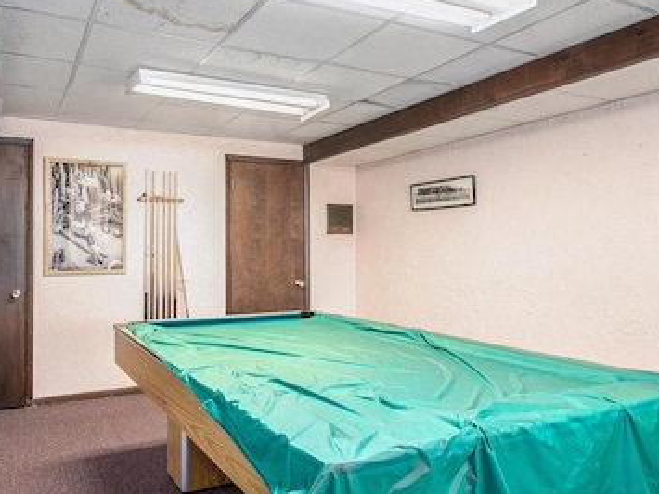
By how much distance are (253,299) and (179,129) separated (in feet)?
5.57

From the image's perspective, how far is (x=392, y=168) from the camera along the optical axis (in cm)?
544

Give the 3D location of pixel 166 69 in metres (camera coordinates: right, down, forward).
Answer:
(-0.94, -1.01, 3.20)

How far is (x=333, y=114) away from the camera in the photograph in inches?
169

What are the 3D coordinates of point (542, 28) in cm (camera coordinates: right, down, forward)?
(100, -102, 268)

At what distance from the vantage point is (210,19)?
2515 mm

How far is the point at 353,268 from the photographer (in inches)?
234

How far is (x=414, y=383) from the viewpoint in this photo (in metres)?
2.04

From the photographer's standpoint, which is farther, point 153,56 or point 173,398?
point 153,56

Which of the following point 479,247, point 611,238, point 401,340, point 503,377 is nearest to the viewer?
point 503,377

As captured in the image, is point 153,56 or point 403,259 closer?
point 153,56

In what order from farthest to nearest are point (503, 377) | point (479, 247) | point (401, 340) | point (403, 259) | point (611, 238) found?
point (403, 259) > point (479, 247) > point (611, 238) > point (401, 340) > point (503, 377)

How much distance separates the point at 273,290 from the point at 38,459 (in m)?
2.62

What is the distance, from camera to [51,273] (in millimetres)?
4471

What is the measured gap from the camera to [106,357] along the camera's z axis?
466cm

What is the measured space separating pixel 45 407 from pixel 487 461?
4.00 meters

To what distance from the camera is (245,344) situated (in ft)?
9.28

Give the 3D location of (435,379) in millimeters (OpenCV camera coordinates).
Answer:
(392, 497, 2103)

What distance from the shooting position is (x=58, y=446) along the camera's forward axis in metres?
3.49

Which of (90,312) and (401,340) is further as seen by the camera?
(90,312)

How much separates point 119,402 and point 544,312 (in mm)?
3342

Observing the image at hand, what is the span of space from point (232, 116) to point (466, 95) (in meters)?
1.75

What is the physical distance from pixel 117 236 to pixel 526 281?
327 cm
